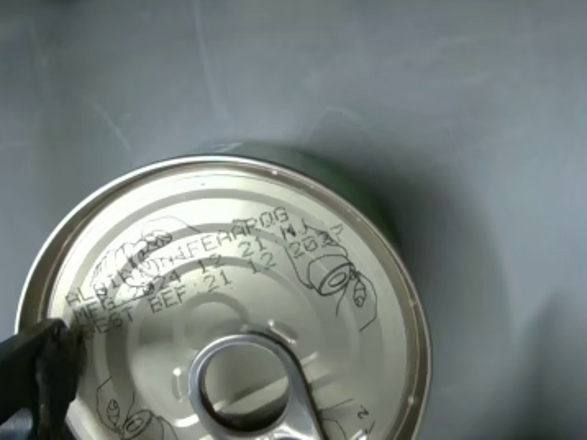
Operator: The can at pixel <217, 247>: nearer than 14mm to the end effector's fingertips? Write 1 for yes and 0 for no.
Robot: 0
